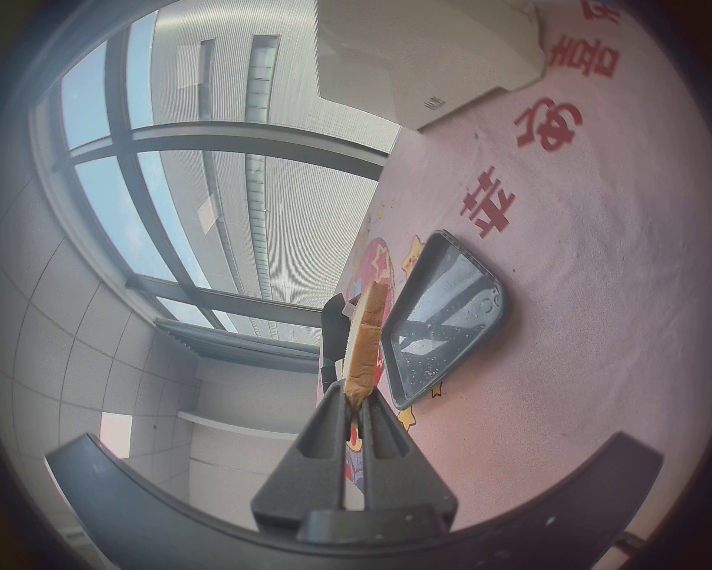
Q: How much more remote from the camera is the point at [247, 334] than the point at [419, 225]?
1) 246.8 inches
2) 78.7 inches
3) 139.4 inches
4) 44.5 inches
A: 2
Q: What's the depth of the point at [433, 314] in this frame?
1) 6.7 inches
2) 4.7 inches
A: 1
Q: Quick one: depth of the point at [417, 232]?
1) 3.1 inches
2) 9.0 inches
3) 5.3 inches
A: 2
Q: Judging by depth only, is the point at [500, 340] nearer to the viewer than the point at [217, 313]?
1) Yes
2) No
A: 1
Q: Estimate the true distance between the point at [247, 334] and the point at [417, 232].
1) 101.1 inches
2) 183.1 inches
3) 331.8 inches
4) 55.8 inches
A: 1
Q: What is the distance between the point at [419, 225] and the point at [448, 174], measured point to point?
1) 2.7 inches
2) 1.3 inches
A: 1
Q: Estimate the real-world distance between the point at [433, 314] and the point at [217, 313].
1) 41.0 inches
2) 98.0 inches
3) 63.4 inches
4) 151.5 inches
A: 2
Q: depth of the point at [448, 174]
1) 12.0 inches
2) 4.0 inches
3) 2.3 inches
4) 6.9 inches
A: 4
